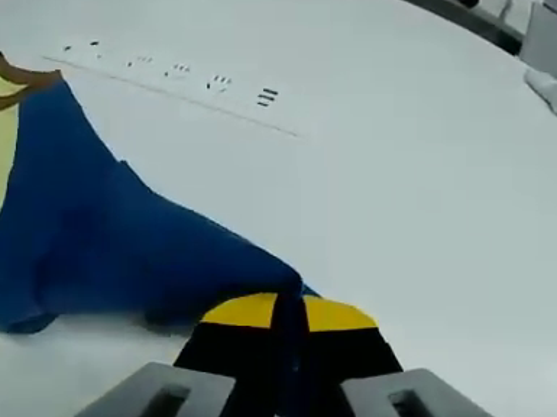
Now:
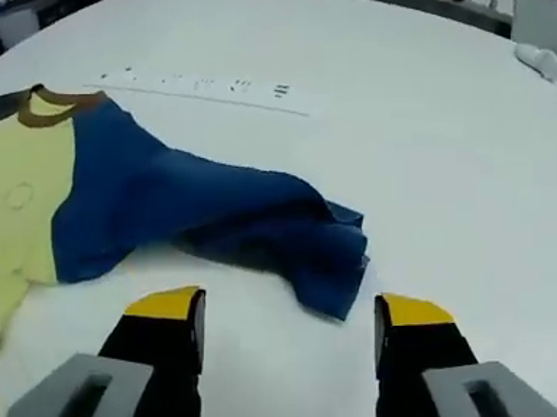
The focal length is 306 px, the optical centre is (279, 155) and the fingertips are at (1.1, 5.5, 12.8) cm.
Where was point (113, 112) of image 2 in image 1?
[65, 101]
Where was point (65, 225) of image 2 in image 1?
out of view
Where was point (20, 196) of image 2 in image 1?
out of view
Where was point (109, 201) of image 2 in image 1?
[40, 231]
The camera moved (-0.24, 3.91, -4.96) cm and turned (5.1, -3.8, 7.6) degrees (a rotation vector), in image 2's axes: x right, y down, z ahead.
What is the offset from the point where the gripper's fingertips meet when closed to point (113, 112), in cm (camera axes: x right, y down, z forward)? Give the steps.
Same point in image 1: (65, 101)
Lens distortion: large, but it has little effect on this depth
Corrected for the turn = (65, 101) rotated by (-5.1, 3.8, -7.6) degrees = (92, 156)
Shift in y = 156 - 112 = 44 px
Pixels from centre = 156 - 155 = 1 px
Depth = (focal length * move down - pixels from centre * move ahead) / shift = (306 * 3.91 - 1 * (-4.96)) / 44 = (1196.46 - (-4.96)) / 44 = 1201.42 / 44 = 27.3 cm
Right of the camera: about -16.7 cm
Down from the camera: about -4.3 cm
From the fingertips = (right, down, depth) - fingertips = (-16.7, -4.3, 27.3) - (1.1, 5.5, 12.8) = (-17.8, -9.8, 14.5) cm
If I closed now, would that point be between the fingertips? no
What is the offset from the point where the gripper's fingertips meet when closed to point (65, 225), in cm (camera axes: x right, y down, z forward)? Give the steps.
Same point in image 1: out of view, so can't triangulate
Depth by eye: about 16.0 cm
Right of the camera: about -13.9 cm
Down from the camera: about 4.5 cm
From the fingertips = (right, down, depth) - fingertips = (-13.9, 4.5, 16.0) - (1.1, 5.5, 12.8) = (-15.0, -1.0, 3.2) cm
If I closed now, would that point be between the fingertips? no
